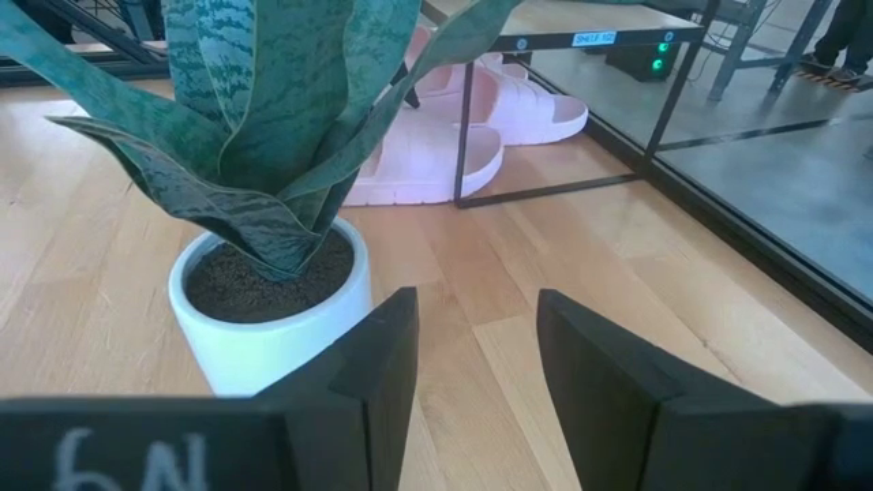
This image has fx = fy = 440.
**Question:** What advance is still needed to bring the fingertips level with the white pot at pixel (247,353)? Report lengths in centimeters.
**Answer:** 7.4

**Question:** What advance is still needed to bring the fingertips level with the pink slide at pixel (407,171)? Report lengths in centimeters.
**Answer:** 29.8

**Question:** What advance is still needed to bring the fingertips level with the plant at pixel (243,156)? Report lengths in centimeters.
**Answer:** 6.0

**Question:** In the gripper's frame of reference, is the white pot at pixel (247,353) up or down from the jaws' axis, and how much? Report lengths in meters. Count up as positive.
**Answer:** -0.061

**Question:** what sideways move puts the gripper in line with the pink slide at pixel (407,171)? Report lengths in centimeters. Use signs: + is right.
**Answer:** -3.7

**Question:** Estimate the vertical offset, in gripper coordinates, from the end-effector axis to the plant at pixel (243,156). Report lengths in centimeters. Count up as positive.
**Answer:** 3.1

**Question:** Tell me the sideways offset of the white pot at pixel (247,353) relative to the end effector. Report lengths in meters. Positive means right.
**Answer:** -0.096

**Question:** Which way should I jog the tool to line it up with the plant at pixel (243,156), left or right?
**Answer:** left

